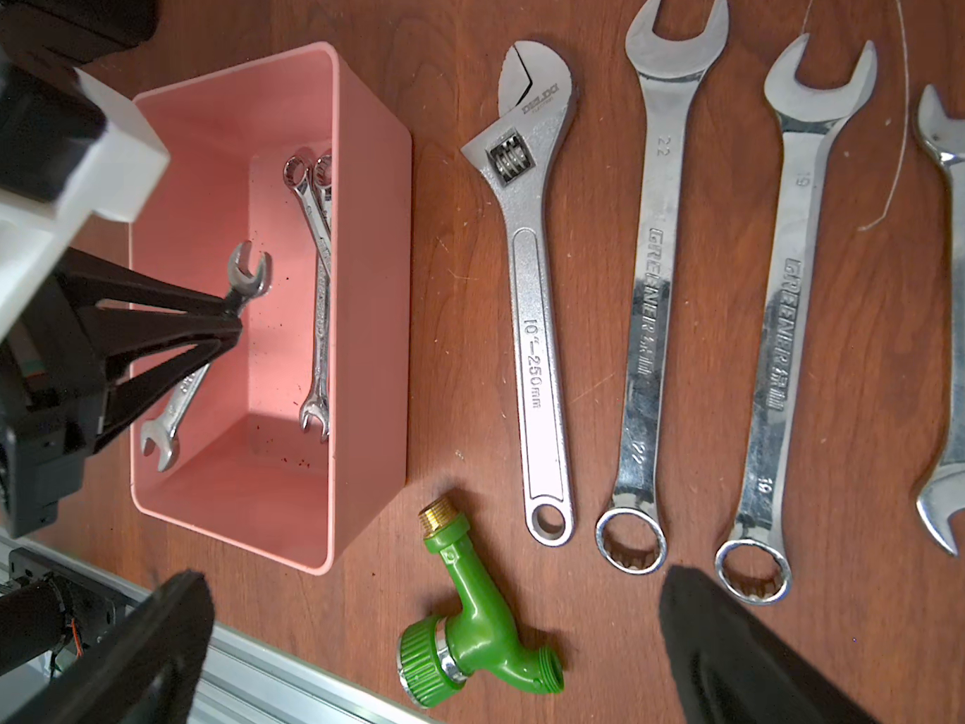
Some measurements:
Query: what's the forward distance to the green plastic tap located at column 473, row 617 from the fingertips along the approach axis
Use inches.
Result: About 4.0 in.
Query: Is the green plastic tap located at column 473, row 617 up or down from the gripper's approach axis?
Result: Down.
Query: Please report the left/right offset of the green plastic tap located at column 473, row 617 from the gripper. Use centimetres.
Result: Right by 1.4 cm.
